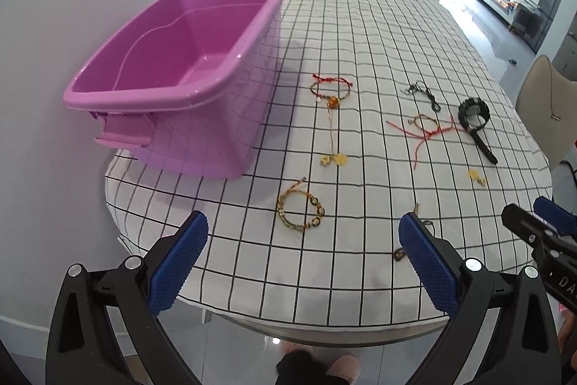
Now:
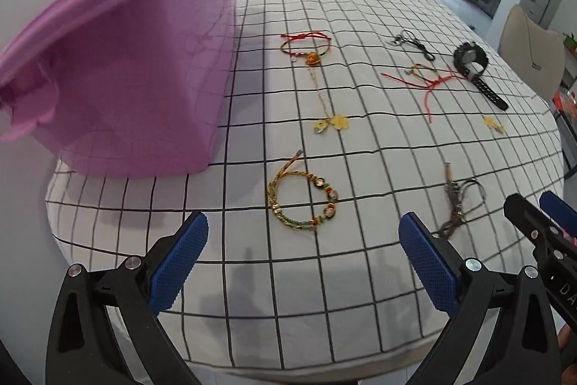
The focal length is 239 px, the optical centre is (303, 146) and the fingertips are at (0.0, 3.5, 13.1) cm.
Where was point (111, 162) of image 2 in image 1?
[168, 158]
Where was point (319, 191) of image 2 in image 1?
[312, 206]
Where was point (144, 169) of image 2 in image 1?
[194, 169]
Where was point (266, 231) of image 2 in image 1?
[272, 226]
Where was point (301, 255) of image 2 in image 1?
[291, 245]
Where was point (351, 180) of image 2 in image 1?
[337, 203]
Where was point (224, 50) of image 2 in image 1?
[265, 84]
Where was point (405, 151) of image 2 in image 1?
[384, 189]
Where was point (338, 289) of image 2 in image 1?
[309, 274]
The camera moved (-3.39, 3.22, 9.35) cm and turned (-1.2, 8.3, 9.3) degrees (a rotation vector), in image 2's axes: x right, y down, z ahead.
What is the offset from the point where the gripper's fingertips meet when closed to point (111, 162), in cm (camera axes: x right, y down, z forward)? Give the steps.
Same point in image 1: (168, 158)
Lens distortion: too large to triangulate
Depth by eye ≈ 17.2 cm
Right of the camera ≈ -18.2 cm
Down from the camera ≈ 1.5 cm
Offset = (right, down, depth) - fingertips = (-18.2, 1.5, 17.2) - (0.0, 3.5, 13.1) = (-18.2, -2.0, 4.1) cm
Between the fingers? no
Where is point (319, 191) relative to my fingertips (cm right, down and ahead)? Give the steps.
Same point in image 1: (312, 206)
Lens distortion: small
Corrected for the turn = (312, 206) rotated by (1.2, -8.3, -9.3) degrees = (287, 201)
Shift in x = 287 - 319 = -32 px
Pixels from centre = 287 - 303 = -16 px
Depth = (focal length * move right - pixels from centre * move ahead) / shift = (239 * (-3.39) - (-16) * 9.35) / (-32) = (-810.21 - (-149.6)) / (-32) = -660.61 / (-32) = 20.6 cm
Right of the camera = (x - centre x) * depth / focal length = (319 - 303) * 20.6 / 239 = 1.4 cm
Down from the camera = (y - centre y) * depth / focal length = (191 - 146) * 20.6 / 239 = 3.9 cm
Offset = (right, down, depth) - fingertips = (1.4, 3.9, 20.6) - (0.0, 3.5, 13.1) = (1.4, 0.4, 7.5) cm
Between the fingers? no
